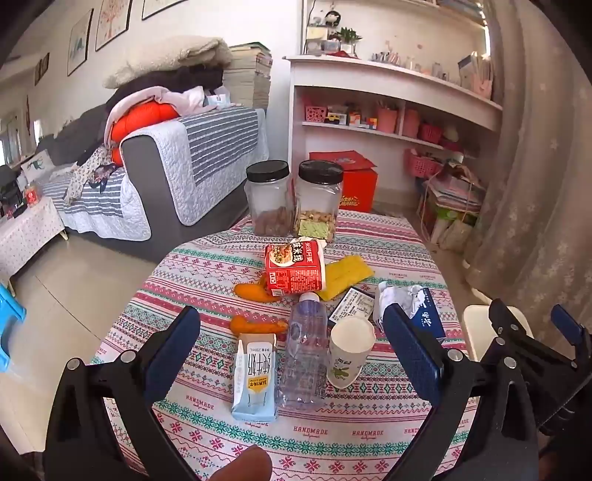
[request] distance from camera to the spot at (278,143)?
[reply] 1208 millimetres
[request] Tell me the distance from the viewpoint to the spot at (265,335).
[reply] 286 millimetres
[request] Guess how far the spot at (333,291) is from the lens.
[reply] 383 millimetres
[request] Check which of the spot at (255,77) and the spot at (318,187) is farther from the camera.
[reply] the spot at (255,77)
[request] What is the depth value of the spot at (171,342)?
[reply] 77 millimetres
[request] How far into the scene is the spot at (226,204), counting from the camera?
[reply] 860 millimetres
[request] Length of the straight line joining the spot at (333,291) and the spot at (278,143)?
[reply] 1065 millimetres
